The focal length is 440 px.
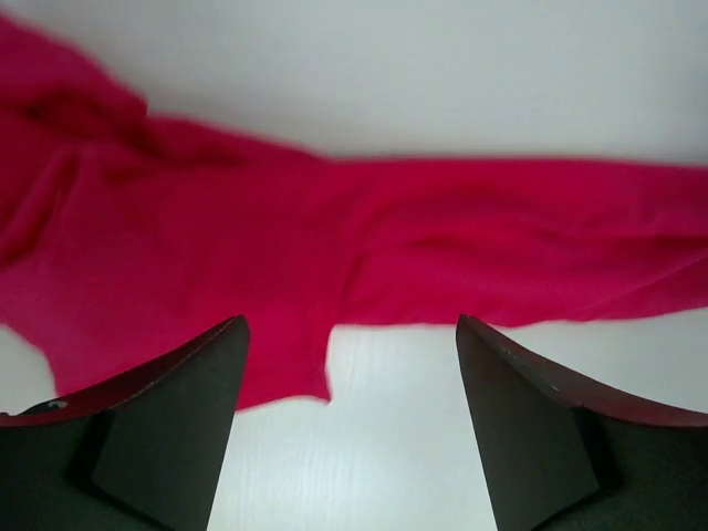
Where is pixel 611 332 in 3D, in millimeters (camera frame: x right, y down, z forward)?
(218, 44, 343)

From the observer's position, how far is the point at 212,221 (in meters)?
0.253

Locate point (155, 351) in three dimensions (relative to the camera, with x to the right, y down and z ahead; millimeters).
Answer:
(-113, 44, 264)

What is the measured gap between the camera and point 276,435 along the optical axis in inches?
12.22

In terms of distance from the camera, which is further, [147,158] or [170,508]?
[147,158]

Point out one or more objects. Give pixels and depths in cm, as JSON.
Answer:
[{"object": "shirt", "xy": [331, 242], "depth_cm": 26.6}]

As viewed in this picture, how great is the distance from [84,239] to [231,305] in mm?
88

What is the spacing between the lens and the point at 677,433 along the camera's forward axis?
47 mm

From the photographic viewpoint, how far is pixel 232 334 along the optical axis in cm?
13.4

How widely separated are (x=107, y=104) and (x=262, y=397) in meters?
0.198

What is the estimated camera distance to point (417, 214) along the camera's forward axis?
26.5cm

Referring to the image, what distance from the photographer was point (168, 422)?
0.296 feet

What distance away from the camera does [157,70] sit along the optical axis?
0.756 ft

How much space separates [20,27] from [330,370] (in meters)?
0.254

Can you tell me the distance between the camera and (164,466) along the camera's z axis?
0.291 feet

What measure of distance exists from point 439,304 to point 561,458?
218mm

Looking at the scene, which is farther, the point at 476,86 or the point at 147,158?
the point at 476,86

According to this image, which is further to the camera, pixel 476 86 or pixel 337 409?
pixel 337 409
